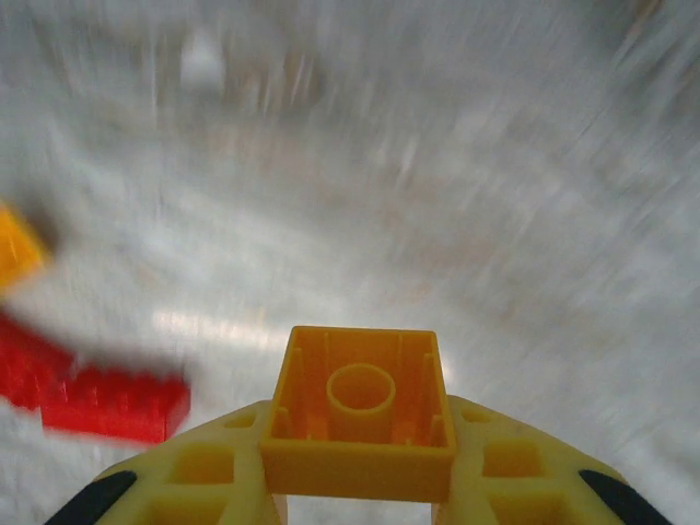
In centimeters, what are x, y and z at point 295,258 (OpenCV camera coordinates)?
(-2.8, -0.2, 21.6)

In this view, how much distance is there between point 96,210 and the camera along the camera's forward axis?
21.5cm

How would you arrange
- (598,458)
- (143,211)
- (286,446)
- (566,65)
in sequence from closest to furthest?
(286,446) < (566,65) < (143,211) < (598,458)

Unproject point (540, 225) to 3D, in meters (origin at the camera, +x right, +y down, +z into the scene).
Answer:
(0.092, -0.018, 0.206)

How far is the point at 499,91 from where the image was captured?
192mm

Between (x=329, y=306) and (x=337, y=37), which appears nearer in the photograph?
(x=337, y=37)

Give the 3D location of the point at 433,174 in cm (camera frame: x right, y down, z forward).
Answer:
(3.9, -4.2, 20.3)

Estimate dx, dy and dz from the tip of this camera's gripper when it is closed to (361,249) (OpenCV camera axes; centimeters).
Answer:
(0.4, -4.2, 12.0)

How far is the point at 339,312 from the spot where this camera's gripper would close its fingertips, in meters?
0.129

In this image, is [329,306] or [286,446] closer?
[286,446]

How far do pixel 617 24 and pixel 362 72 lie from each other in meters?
0.112

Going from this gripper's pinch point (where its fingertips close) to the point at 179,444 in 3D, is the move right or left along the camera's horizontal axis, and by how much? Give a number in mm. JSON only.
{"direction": "left", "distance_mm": 30}

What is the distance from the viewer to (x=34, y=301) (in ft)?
0.751

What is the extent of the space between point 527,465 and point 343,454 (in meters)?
0.028

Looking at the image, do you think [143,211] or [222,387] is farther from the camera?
[222,387]

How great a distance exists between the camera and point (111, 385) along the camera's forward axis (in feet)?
0.721

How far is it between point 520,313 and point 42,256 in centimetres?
23.6

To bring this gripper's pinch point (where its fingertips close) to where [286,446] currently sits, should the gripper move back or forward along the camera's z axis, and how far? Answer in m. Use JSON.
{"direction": "back", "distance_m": 0.023}

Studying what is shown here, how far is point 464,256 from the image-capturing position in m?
0.212

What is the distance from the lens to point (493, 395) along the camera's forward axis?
0.753 feet

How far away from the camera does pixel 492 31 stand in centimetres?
18.6

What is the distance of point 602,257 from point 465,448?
176 mm

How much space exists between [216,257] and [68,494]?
18.4cm

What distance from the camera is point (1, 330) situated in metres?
0.222

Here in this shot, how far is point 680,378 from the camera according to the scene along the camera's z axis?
8.74 inches

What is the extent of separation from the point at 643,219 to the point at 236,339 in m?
0.213

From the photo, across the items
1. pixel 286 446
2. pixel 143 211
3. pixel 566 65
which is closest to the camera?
pixel 286 446
